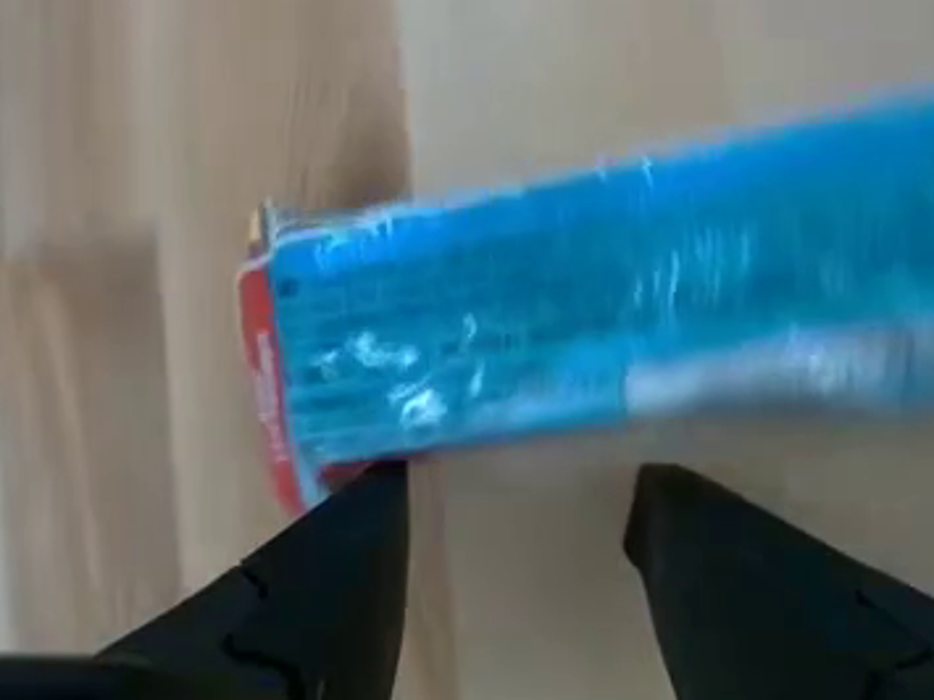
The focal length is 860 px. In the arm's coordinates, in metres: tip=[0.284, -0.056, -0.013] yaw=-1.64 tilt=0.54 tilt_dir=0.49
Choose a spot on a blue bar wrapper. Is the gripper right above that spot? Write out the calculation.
Blue bar wrapper: at (764, 240)
Where the gripper would land: (532, 503)
Offset right in the picture: about 0.028 m
Offset up in the picture: about 0.029 m
Picture right, in the arm's axes = (cos(yaw), sin(yaw)) = (cos(-1.64), sin(-1.64)) = (-0.069, -0.998)
Picture up, in the arm's axes = (-sin(yaw), cos(yaw)) = (0.998, -0.069)
Move = offset right * picture right + offset up * picture up = 0.028 * (-0.069, -0.998) + 0.029 * (0.998, -0.069) = (0.027, -0.030) m
Goal = tip + move = (0.284, -0.056) + (0.027, -0.030) = (0.311, -0.086) m
Length of the move = sqrt(0.027^2 + (-0.030)^2) = 0.040 m
Lined up (within 0.02 m)? 0.040 >= 0.02, so no
